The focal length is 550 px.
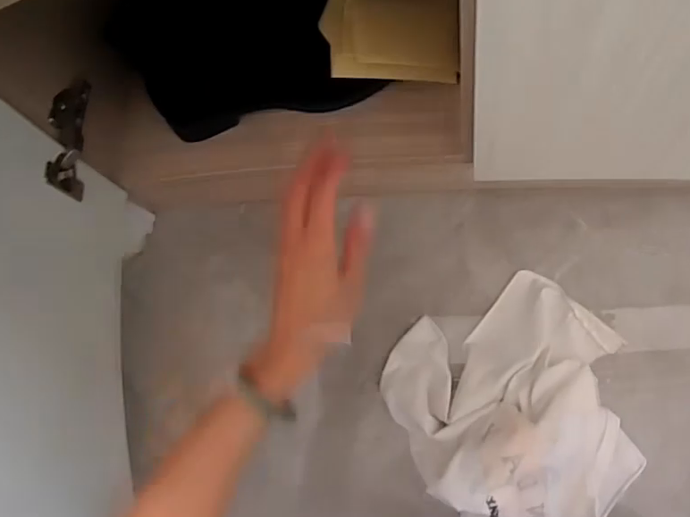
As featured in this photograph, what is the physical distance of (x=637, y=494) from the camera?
46.1 cm

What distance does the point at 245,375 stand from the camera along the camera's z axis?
388 mm

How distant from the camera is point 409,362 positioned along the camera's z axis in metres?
0.543

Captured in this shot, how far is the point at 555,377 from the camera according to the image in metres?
0.487

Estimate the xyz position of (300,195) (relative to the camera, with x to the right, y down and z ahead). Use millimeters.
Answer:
(-34, -47, 417)

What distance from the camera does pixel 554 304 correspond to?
0.520 m

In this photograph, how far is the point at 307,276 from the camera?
0.405 m

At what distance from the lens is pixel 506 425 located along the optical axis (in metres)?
0.483

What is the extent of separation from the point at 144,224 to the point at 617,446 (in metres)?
0.586

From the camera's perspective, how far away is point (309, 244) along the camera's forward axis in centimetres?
41.1

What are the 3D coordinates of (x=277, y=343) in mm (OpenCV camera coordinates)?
(-51, 61, 401)

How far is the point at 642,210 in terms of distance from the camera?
21.06 inches

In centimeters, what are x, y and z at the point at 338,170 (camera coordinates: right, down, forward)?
(-0.6, -6.7, 42.3)
